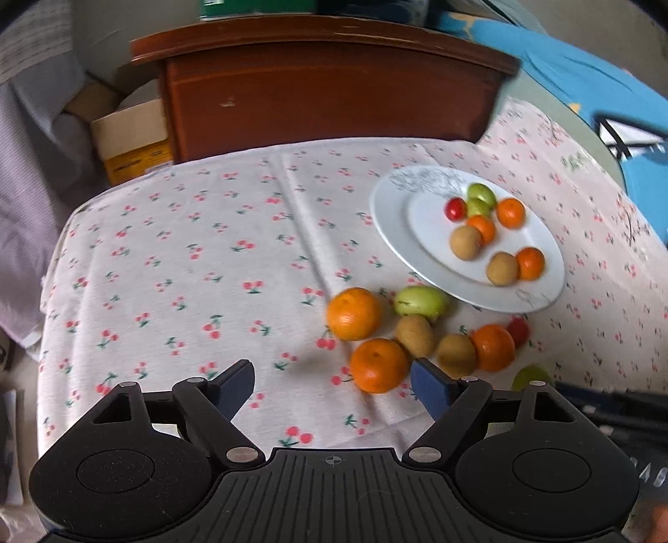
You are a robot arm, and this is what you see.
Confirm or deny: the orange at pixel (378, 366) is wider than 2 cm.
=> yes
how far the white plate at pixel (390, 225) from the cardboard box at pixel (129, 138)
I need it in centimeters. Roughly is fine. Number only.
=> 41
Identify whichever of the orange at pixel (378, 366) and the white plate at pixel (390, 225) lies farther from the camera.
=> white plate
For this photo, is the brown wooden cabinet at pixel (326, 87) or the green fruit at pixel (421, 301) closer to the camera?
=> green fruit
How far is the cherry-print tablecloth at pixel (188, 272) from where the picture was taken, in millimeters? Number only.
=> 225
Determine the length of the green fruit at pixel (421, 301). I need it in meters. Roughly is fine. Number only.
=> 0.04
